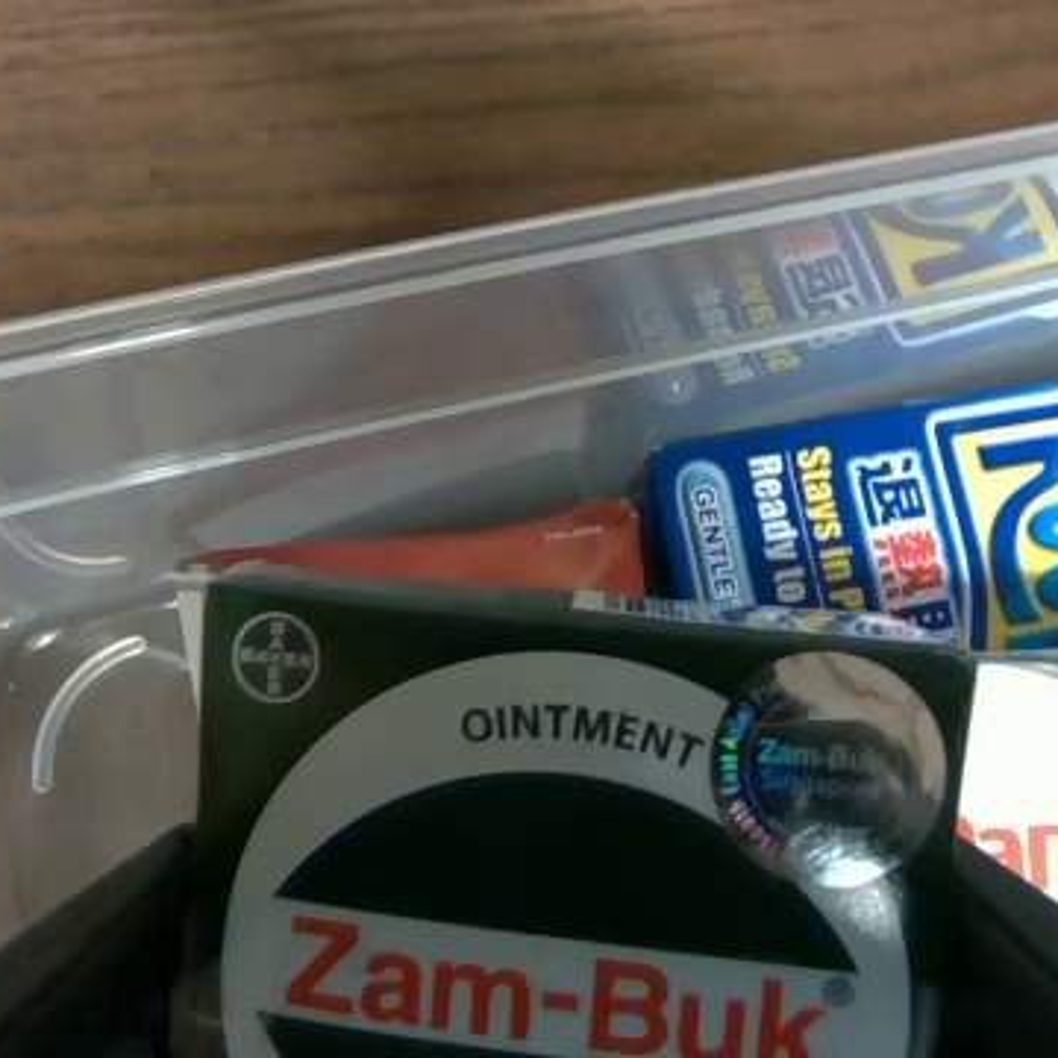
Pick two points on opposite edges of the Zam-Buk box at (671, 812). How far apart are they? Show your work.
Physical size ≈ 6.2 cm
Endpoints: (201, 812), (956, 812)
Size in pixels = 956 - 201 = 755 px
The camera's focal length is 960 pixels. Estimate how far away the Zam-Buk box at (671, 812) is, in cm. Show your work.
Depth = focal length * physical size / size in pixels = 960 * 6.2 / 755 = 7.9 cm
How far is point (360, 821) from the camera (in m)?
0.078
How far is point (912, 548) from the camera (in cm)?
15.5
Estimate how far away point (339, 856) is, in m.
0.079
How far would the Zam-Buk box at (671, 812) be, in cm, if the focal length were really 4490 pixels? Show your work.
Depth = focal length * physical size / size in pixels = 4490 * 6.2 / 755 = 36.9 cm
